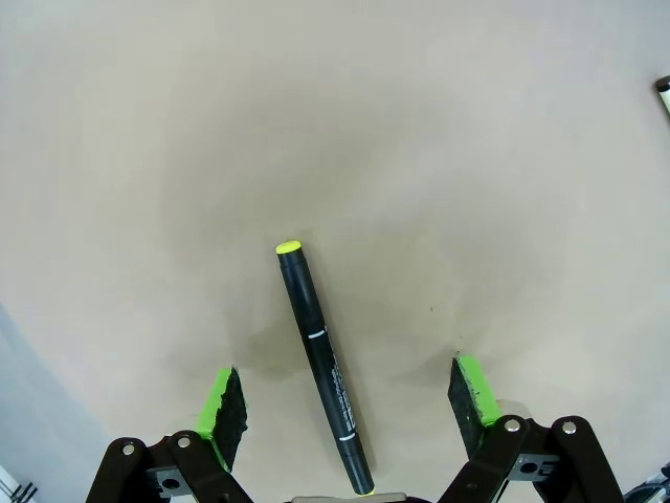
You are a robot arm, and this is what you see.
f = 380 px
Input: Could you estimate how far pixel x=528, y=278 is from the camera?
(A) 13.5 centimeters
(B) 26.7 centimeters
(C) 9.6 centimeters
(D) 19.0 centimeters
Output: (A)
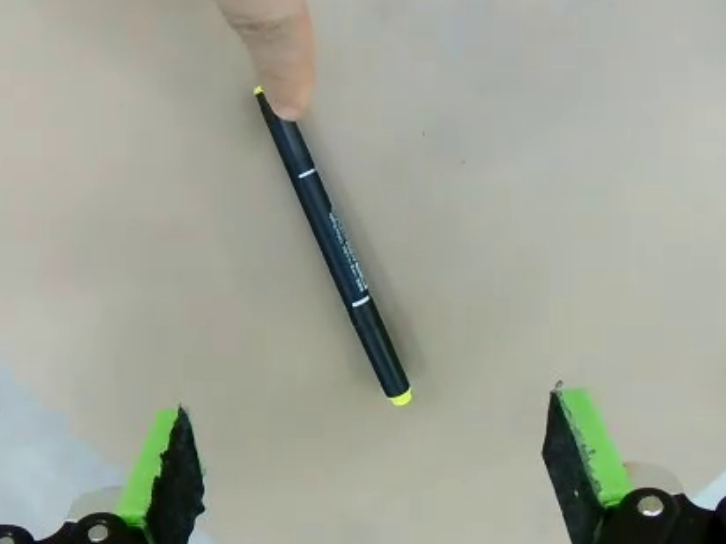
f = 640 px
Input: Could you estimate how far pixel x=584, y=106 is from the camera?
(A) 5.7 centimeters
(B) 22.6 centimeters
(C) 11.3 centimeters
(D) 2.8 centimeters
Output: (B)
